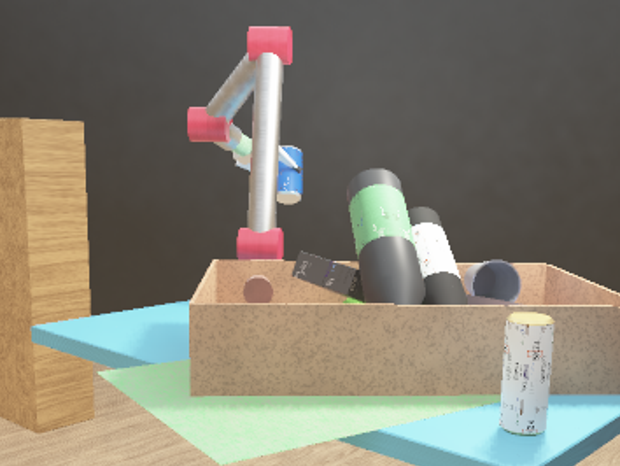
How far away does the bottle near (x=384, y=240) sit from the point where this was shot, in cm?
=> 113
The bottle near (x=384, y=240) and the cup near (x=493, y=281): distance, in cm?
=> 33
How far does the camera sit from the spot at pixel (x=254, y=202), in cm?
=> 153
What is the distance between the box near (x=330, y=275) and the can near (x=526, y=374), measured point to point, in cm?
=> 40
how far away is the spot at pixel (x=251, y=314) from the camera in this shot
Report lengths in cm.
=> 99
